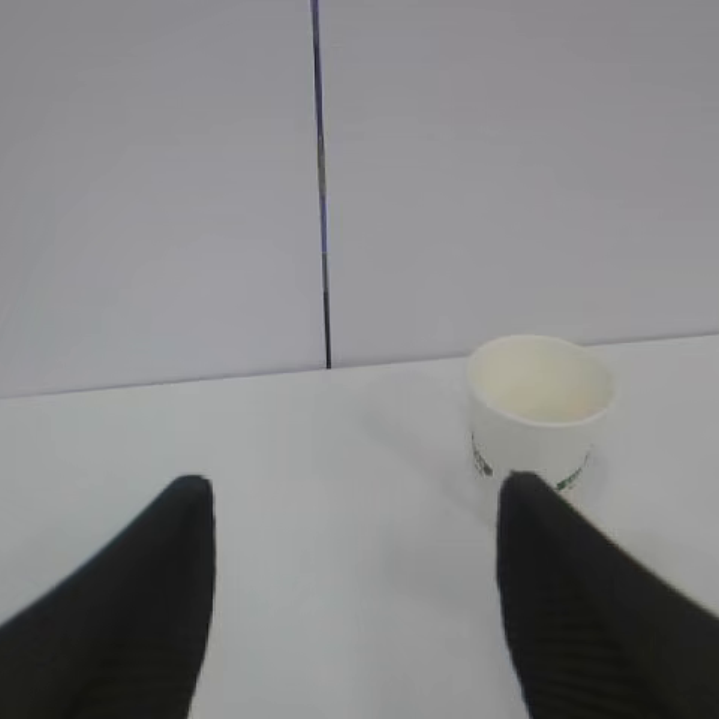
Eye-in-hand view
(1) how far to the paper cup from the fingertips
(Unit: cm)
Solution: about 41.1 cm
